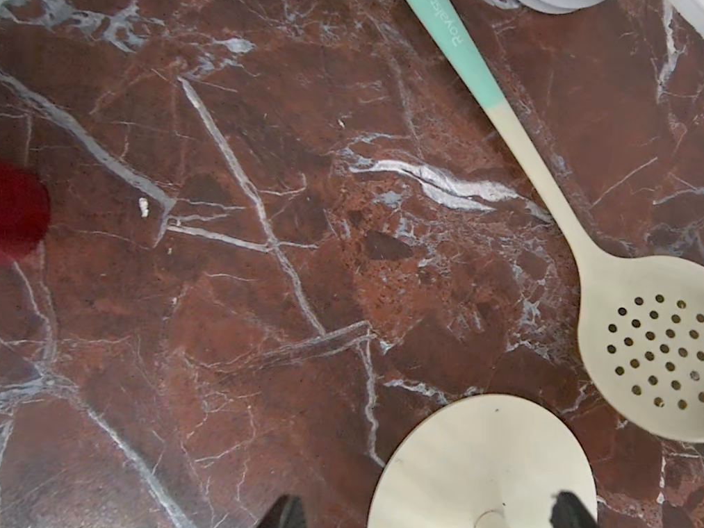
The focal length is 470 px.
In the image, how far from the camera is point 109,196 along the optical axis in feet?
0.821

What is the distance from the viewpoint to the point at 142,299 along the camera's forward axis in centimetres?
25.1

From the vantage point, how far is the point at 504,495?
0.259 meters

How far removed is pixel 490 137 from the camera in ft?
0.874

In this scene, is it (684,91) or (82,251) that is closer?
(82,251)

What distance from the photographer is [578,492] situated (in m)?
0.264

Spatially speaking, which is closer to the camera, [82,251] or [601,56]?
[82,251]

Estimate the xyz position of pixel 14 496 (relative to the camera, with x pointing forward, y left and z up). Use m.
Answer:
(0.246, 0.150, -0.099)

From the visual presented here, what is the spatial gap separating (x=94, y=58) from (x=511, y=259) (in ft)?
0.773

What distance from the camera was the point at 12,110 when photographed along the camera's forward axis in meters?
0.247

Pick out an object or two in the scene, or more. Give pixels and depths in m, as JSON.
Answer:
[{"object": "mint handle", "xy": [442, 19], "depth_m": 0.254}, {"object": "red marble tabletop", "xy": [201, 347], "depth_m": 0.253}]

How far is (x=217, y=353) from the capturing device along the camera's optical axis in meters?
0.254

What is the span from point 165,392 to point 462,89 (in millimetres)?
219

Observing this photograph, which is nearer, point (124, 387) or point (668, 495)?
point (124, 387)

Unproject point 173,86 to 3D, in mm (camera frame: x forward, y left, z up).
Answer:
(253, 86, 84)

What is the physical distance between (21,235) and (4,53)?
8.2cm

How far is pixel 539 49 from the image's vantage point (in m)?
0.269

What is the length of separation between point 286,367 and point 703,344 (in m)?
0.232
